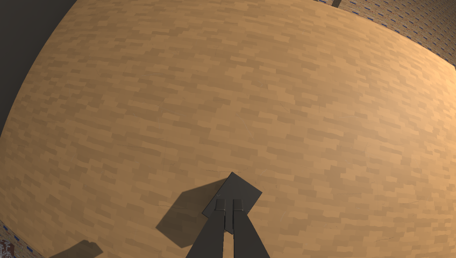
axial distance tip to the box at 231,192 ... 79 millimetres
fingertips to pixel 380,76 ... 419 millimetres
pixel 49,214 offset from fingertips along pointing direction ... 86 millimetres
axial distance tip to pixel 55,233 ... 73 millimetres
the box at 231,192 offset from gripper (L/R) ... Right 2 millimetres
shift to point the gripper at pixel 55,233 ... Left 298 millimetres and down 126 millimetres
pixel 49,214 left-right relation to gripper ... Left
